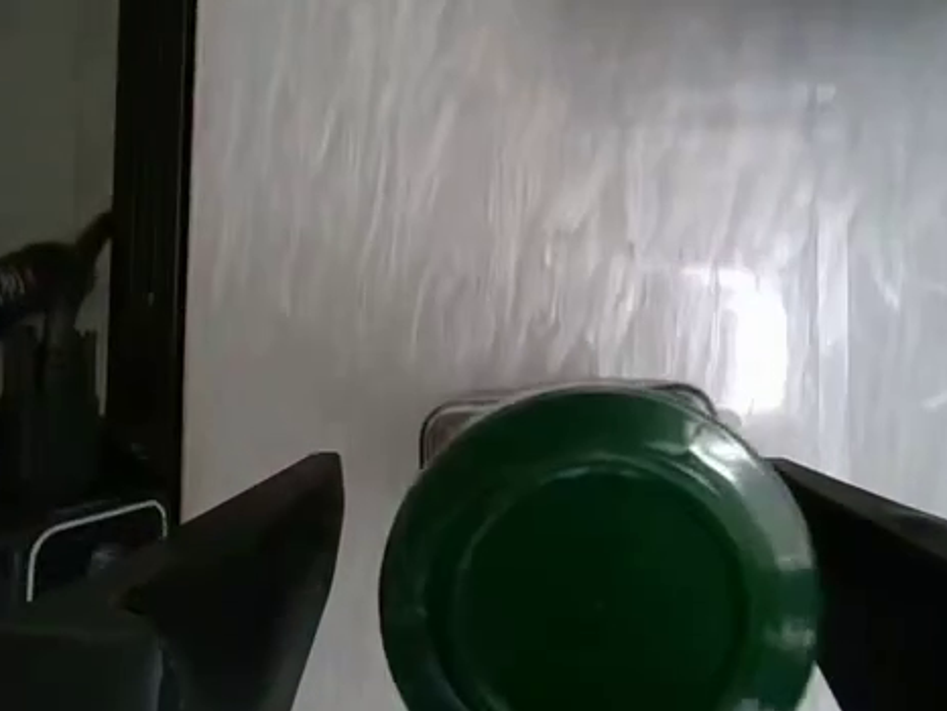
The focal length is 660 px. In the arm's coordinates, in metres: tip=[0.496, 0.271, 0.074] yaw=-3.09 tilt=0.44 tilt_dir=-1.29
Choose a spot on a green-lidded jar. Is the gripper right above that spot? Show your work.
Green-lidded jar: at (600, 602)
Where the gripper would land: (555, 479)
Offset right in the image ≈ 0.005 m
Offset up in the image ≈ -0.007 m
Image right, in the arm's axes = (cos(yaw), sin(yaw)) = (cos(-3.09), sin(-3.09)) = (-0.999, -0.052)
Image up, in the arm's axes = (-sin(yaw), cos(yaw)) = (0.052, -0.999)
Move = offset right · image right + offset up · image up = 0.005 · (-0.999, -0.052) + (-0.007) · (0.052, -0.999) = (-0.005, 0.007) m
New position = tip + move = (0.496, 0.271) + (-0.005, 0.007) = (0.491, 0.278) m
Length of the move = √((-0.005)² + 0.007²) = 0.009 m
Lined up (within 0.02 m)? 0.009 < 0.02, so yes
